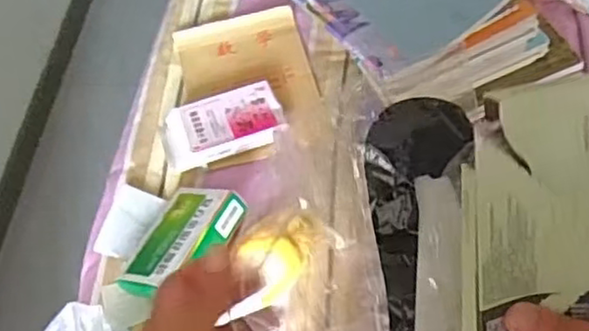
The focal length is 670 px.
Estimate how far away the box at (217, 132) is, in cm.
94.4
